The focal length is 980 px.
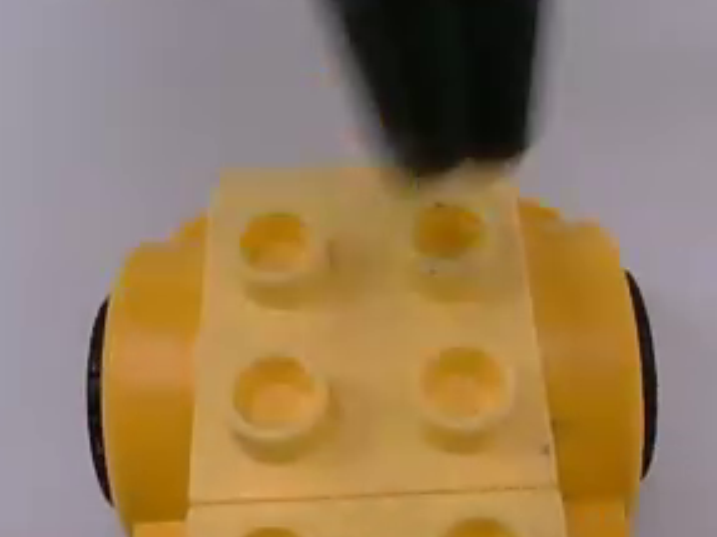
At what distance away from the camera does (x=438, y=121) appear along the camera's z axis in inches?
2.74

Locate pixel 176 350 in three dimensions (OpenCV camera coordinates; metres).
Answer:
(-0.018, 0.008, 0.098)

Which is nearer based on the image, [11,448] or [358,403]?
[358,403]

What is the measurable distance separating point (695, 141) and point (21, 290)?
108 mm

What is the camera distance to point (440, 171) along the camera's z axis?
0.236 ft

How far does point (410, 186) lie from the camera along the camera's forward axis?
0.098 meters

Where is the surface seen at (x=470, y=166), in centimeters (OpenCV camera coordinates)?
(0.8, -0.8, 7.3)

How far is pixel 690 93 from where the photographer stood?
16.4 cm

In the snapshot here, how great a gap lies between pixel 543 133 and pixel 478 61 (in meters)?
0.095

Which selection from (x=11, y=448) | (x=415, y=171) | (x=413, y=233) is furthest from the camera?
(x=11, y=448)

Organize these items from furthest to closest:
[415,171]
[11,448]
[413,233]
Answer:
[11,448] > [413,233] > [415,171]

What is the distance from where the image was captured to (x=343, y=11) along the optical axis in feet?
0.217

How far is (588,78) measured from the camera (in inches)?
6.59

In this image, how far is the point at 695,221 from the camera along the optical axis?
148 millimetres

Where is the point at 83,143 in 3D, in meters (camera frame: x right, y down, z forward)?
(-0.045, -0.020, 0.163)

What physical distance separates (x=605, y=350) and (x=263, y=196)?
0.123ft

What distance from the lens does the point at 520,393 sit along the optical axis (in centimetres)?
8.5

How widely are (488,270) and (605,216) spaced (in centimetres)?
6.3

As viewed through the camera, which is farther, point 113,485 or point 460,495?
point 113,485

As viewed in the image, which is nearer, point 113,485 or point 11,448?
point 113,485

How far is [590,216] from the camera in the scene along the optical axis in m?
0.149

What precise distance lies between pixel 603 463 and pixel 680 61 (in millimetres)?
95
